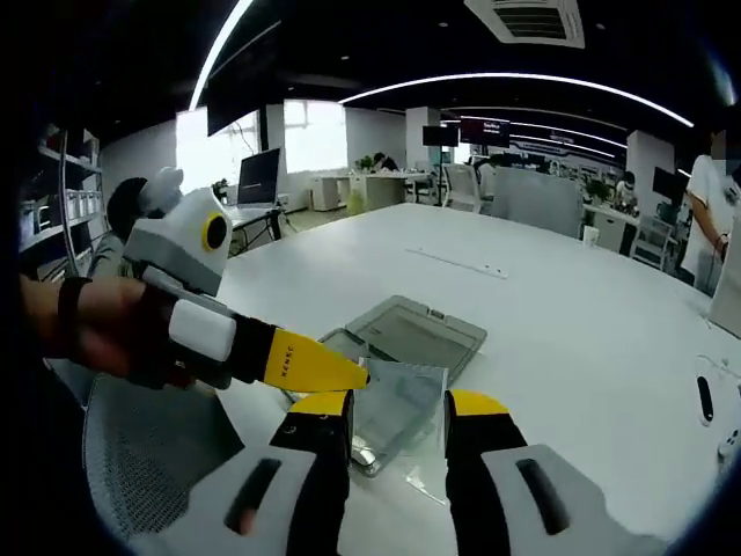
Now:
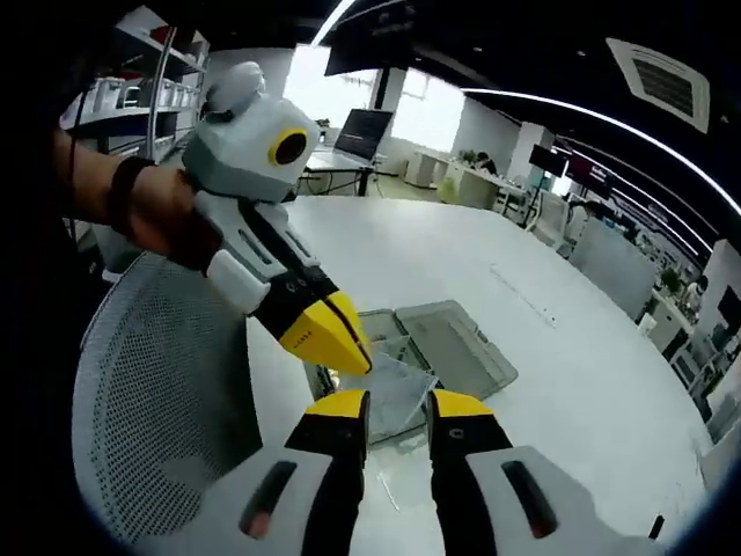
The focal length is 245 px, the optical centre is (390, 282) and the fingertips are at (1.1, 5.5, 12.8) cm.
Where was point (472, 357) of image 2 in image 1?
[435, 336]
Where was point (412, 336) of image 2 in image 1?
[370, 342]
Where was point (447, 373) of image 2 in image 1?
[416, 360]
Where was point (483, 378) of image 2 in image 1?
[455, 350]
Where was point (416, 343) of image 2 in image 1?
[376, 347]
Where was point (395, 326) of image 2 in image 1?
[351, 339]
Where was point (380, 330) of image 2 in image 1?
[340, 350]
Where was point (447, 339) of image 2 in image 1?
[404, 331]
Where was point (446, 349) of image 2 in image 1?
[406, 340]
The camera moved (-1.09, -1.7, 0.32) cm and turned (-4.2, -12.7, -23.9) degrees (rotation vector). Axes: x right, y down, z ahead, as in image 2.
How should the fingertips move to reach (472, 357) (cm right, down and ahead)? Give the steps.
Match in image 1: (435, 336)
Lens distortion: too large to triangulate
Depth ≈ 31.1 cm
Right of the camera ≈ 11.3 cm
Down from the camera ≈ 10.2 cm
From the fingertips = (right, down, depth) − fingertips = (11.3, 10.2, 31.1) − (1.1, 5.5, 12.8) = (10.2, 4.7, 18.3) cm
Between the fingers? no
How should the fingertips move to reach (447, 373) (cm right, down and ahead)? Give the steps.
Match in image 1: (416, 360)
Lens distortion: too large to triangulate
Depth ≈ 27.2 cm
Right of the camera ≈ 6.8 cm
Down from the camera ≈ 10.8 cm
From the fingertips = (right, down, depth) − fingertips = (6.8, 10.8, 27.2) − (1.1, 5.5, 12.8) = (5.7, 5.3, 14.4) cm
Between the fingers? no
